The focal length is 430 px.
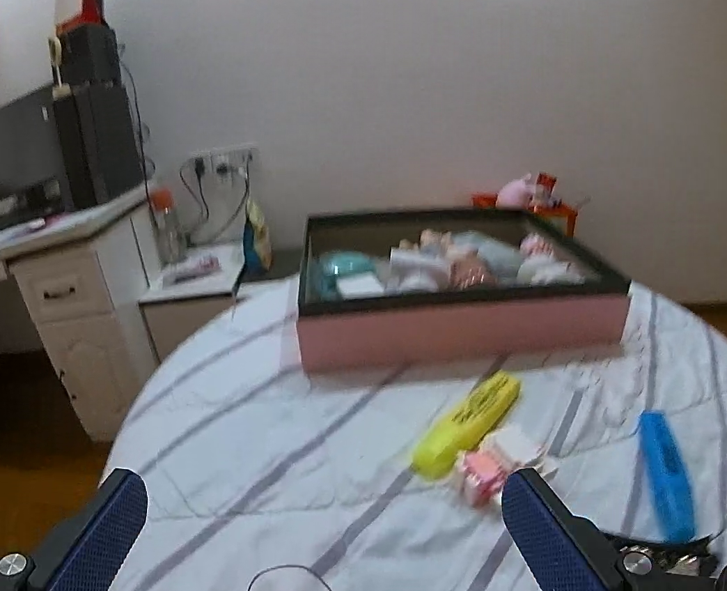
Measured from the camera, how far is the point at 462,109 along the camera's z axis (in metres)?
1.363

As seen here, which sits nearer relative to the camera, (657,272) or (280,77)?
(280,77)

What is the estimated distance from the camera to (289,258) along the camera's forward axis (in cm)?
143.7

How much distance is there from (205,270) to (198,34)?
2.675 feet

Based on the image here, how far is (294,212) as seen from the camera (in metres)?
1.469

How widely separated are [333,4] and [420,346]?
1.328 metres

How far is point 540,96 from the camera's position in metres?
1.354

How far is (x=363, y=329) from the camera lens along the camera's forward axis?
1.010 ft

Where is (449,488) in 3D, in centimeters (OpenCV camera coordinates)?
(4.8, 10.2, 21.1)

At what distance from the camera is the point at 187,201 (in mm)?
1398

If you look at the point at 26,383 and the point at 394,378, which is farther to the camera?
the point at 26,383

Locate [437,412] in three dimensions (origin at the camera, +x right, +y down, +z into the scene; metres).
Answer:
(0.049, 0.075, 0.270)

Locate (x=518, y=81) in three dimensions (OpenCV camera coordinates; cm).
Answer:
(56.1, -77.2, 132.8)

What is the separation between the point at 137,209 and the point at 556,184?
1.468m

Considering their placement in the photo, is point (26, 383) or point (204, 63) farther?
point (26, 383)

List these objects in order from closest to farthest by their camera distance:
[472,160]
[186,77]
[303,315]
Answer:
[303,315]
[186,77]
[472,160]

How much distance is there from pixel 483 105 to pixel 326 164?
59.1cm

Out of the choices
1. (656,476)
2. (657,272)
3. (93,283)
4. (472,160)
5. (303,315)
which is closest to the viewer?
(656,476)

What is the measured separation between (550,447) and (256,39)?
1.426 m

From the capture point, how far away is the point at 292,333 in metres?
0.370

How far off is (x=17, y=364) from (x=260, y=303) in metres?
2.065

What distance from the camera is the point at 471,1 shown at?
1199 millimetres

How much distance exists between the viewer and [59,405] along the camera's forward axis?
4.479ft
